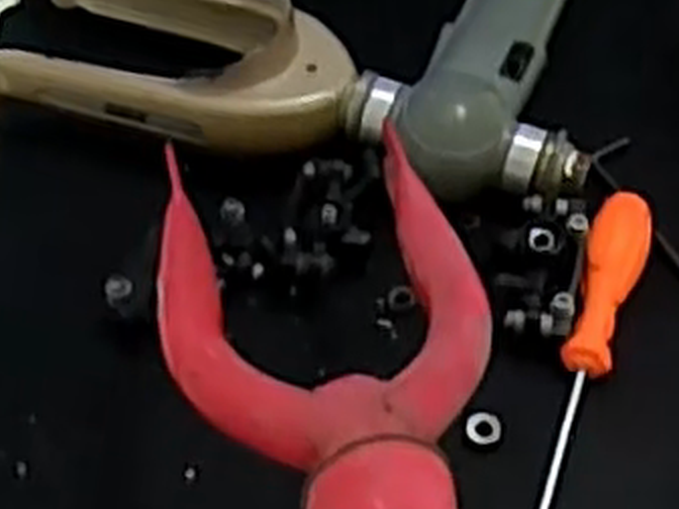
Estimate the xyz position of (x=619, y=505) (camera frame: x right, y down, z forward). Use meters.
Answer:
(0.132, 0.119, 0.588)

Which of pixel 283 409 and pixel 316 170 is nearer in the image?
pixel 283 409

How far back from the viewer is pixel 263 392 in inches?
16.95

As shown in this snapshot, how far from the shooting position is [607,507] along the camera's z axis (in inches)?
23.16

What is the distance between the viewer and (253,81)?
680 millimetres

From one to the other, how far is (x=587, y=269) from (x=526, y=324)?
0.04 meters

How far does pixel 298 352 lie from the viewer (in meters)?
0.63

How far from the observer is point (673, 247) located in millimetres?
665

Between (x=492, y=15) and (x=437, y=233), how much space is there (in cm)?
27.0

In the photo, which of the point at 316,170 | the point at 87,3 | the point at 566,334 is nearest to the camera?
the point at 566,334

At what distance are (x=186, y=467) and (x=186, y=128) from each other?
0.642 ft

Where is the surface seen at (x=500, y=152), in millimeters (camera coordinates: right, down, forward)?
(85, -54, 663)

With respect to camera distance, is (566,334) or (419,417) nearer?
(419,417)

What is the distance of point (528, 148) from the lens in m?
0.67

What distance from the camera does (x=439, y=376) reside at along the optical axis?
0.43 metres

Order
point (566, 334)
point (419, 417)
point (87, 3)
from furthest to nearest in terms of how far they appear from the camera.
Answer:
point (87, 3) > point (566, 334) > point (419, 417)

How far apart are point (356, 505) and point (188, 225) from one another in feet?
0.57

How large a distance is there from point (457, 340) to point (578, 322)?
189 mm

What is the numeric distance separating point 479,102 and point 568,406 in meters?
0.18

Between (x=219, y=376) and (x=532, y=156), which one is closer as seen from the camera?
(x=219, y=376)

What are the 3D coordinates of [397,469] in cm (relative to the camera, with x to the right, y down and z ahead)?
(1.7, 6.4, 37.7)

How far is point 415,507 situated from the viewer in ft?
1.22

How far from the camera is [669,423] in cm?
61.1
